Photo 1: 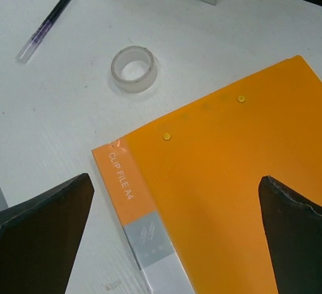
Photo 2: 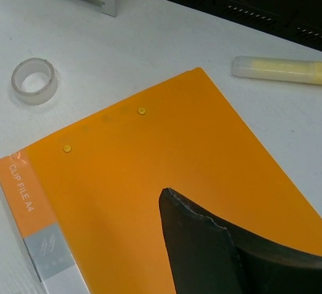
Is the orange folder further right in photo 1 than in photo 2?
Yes

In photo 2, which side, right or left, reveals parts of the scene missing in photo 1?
Right

